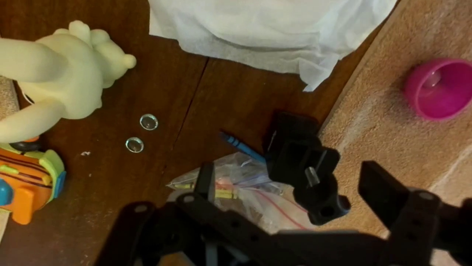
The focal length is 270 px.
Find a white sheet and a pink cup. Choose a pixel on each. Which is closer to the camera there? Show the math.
White sheet: pixel (265, 33), depth ≈ 23.9 cm
Pink cup: pixel (442, 96), depth ≈ 26.9 cm
Compare the depths: 23.9 < 26.9
Closer to the camera: white sheet
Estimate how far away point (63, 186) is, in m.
0.331
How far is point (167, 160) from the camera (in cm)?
31.8
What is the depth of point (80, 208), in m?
0.350
